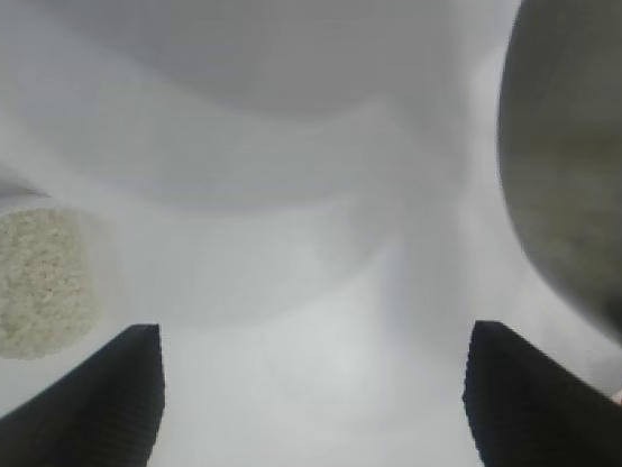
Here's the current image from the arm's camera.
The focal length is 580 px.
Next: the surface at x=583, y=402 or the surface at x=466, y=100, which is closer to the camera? surface at x=583, y=402
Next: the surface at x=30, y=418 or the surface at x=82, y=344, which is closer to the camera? surface at x=30, y=418
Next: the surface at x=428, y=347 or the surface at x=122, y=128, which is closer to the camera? surface at x=122, y=128
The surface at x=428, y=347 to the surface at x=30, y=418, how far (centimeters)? 34
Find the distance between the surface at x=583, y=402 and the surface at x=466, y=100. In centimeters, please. 31
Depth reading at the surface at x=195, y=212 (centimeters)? 28
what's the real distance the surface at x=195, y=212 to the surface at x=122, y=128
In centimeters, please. 5
